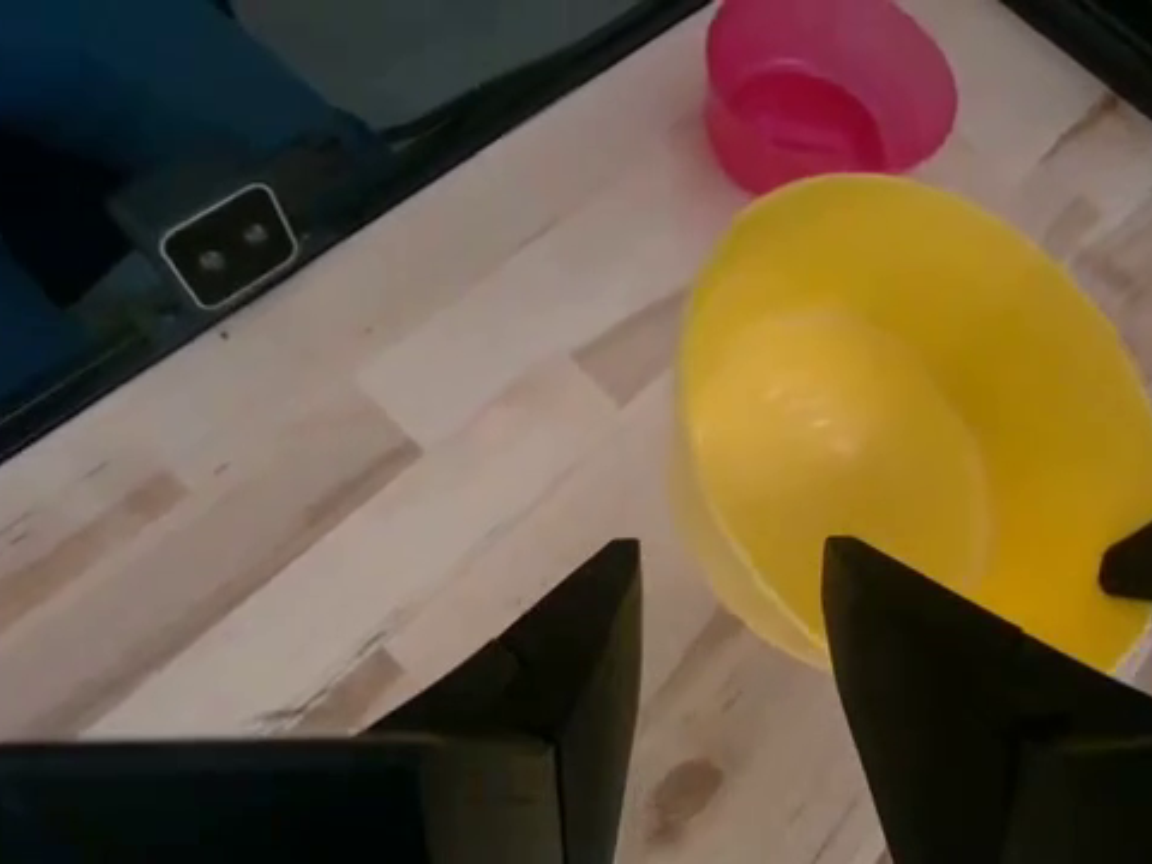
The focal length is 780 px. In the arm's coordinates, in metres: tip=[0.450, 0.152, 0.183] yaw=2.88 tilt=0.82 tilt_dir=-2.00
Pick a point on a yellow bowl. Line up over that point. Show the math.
Yellow bowl: pixel (913, 406)
Going straight down, the gripper lands at: (606, 713)
Offset right in the image ≈ 0.065 m
Offset up in the image ≈ 0.066 m
Image right, in the arm's axes = (cos(yaw), sin(yaw)) = (cos(2.88), sin(2.88)) = (-0.966, 0.259)
Image up, in the arm's axes = (-sin(yaw), cos(yaw)) = (-0.259, -0.966)
Move = offset right * image right + offset up * image up = 0.065 * (-0.966, 0.259) + 0.066 * (-0.259, -0.966) = (-0.080, -0.047) m
Target = tip + move = (0.450, 0.152) + (-0.080, -0.047) = (0.370, 0.105) m
Length of the move = sqrt((-0.080)^2 + (-0.047)^2) = 0.093 m
Already lined up (within 0.02 m)? 0.093 >= 0.02, so no
